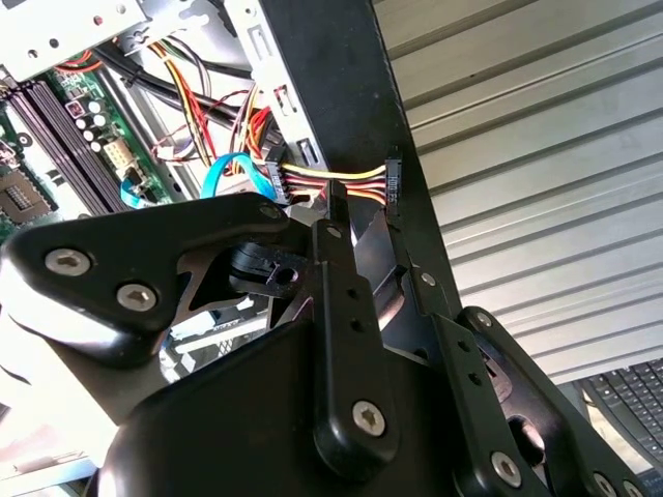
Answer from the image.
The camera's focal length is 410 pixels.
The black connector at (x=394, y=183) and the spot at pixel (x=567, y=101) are 9.9 inches apart.
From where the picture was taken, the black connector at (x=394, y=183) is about 6.1 inches away.
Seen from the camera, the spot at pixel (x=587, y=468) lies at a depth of 3.2 inches.
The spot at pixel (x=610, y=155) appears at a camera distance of 13.6 inches.
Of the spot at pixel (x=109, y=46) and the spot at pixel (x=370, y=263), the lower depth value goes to the spot at pixel (x=370, y=263).
